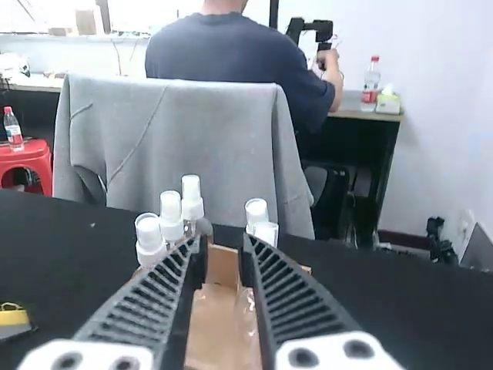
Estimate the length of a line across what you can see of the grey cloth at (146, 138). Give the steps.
Actual size ≈ 47.1 cm
Edges: (56, 124), (299, 162)
Size in pixels = √((299 − 56)² + (162 − 124)²) = 246 px
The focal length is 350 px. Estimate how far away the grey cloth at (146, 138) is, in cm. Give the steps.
Distance = focal length × actual size ÷ size in pixels = 350 × 47.1 ÷ 246 = 67.0 cm
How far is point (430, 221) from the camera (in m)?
1.531
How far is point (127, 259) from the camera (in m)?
0.443
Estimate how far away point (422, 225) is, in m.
1.549
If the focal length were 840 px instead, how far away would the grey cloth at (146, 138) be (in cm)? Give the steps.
Distance = focal length × actual size ÷ size in pixels = 840 × 47.1 ÷ 246 = 160.8 cm
